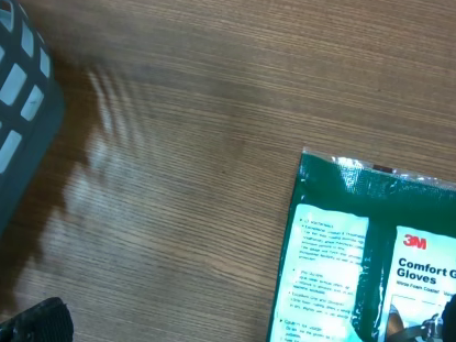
The lateral shift required before the jaws line up with the teal packet is 8 centimeters right.
Moving straight along its axis, the tool tip reaches the level of the teal packet after 13 centimeters.
